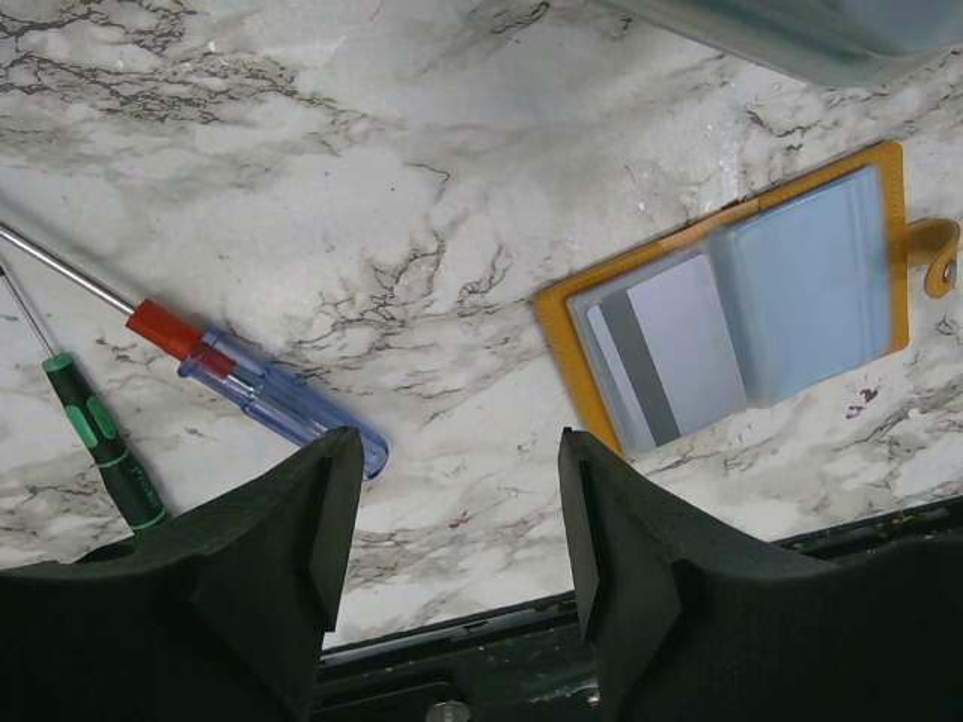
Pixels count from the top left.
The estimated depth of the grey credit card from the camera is 10 inches.
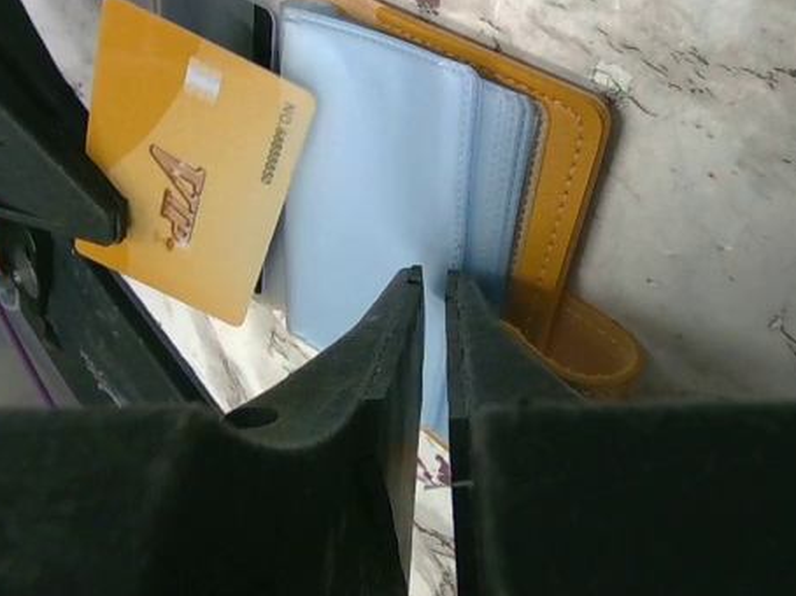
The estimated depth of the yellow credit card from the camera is 7 inches.
